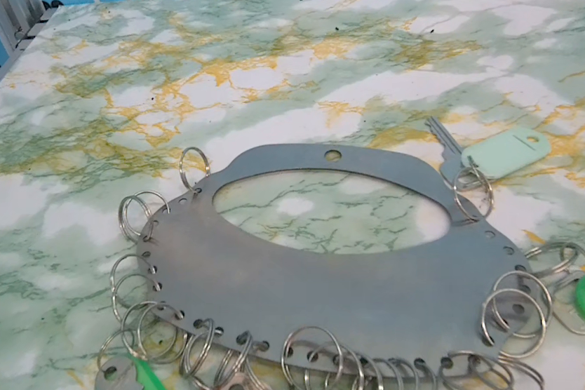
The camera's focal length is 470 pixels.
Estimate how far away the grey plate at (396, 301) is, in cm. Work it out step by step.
Physical size ≈ 17.1 cm
Edge pixels: (137, 246), (523, 263)
Apparent size = √((523 − 137)² + (263 − 246)²) = 386 px
Depth = focal length × physical size ÷ apparent size = 470 × 17.1 ÷ 386 = 20.8 cm
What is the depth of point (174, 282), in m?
0.213
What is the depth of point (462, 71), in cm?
28.7
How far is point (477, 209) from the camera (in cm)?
21.5
